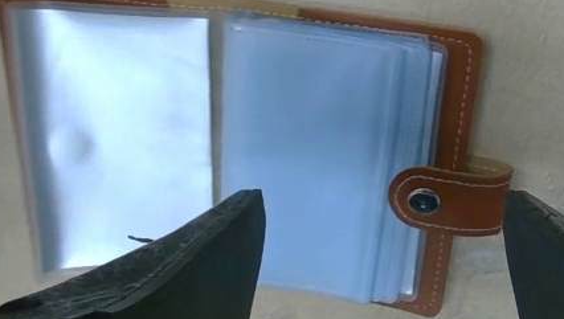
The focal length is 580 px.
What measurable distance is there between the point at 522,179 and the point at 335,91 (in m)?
0.067

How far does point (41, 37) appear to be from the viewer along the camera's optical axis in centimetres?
19.0

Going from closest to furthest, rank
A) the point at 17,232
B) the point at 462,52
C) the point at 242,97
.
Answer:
the point at 462,52 → the point at 242,97 → the point at 17,232

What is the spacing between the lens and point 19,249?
27.1 cm

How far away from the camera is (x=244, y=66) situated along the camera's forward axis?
0.182 meters

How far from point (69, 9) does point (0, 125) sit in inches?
3.10

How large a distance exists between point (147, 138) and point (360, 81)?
0.078 metres

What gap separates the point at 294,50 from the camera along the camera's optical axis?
0.573 ft

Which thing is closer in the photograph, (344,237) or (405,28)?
(405,28)

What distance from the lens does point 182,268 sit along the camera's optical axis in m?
0.097

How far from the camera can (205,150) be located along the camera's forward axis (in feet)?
0.675

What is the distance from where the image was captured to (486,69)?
16.7cm

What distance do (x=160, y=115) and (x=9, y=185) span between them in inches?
3.59

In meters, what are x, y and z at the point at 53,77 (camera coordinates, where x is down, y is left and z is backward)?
(-0.027, 0.071, -0.196)

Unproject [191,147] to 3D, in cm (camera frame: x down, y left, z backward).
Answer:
(-0.5, 3.0, -20.6)

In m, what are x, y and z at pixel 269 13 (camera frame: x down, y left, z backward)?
(-0.047, 0.004, -0.185)

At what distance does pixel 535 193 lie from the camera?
0.584 feet

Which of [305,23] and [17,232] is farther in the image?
[17,232]

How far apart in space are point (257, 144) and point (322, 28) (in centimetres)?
4.4

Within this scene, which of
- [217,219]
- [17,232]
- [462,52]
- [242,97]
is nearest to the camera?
[217,219]

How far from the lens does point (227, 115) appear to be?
0.194 metres

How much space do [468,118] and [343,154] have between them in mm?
41
